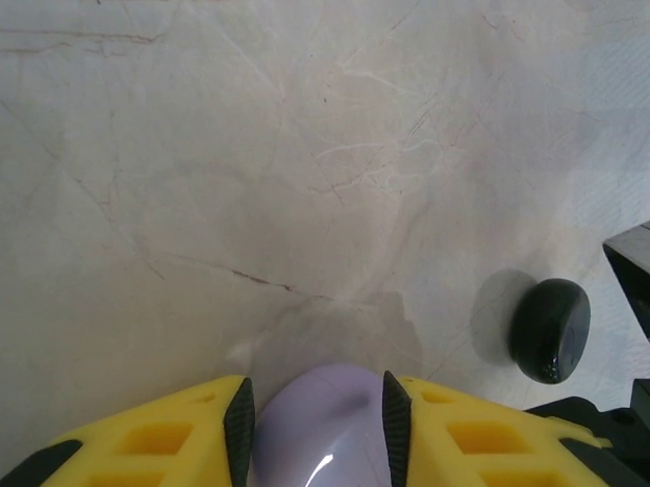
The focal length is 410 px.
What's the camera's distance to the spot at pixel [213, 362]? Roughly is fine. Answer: 9 centimetres
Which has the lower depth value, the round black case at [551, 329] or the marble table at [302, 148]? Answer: the marble table
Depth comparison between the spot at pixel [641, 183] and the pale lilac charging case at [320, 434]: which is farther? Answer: the spot at pixel [641, 183]
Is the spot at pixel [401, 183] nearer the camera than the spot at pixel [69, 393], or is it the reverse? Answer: the spot at pixel [69, 393]
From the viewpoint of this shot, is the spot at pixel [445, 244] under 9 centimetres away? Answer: no
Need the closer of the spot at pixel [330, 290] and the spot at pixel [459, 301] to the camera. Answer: the spot at pixel [330, 290]
